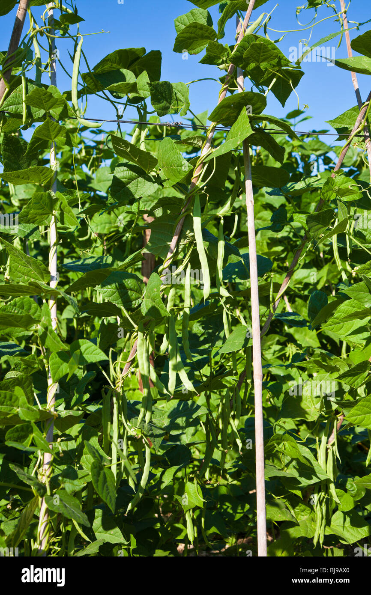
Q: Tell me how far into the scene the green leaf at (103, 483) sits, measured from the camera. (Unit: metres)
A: Roughly 1.68 metres
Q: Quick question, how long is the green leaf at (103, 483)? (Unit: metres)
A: Roughly 0.15 metres
